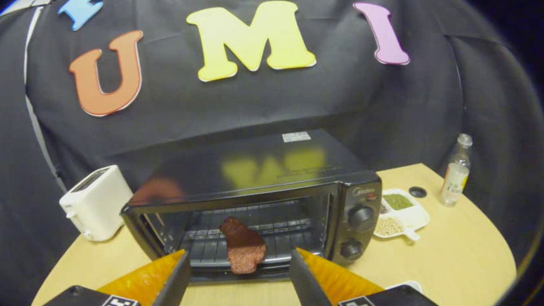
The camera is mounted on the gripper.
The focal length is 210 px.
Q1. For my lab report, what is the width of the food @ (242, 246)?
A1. around 5.5 cm

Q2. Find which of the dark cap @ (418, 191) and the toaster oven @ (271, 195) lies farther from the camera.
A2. the dark cap

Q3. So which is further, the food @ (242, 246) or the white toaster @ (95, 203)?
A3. the white toaster

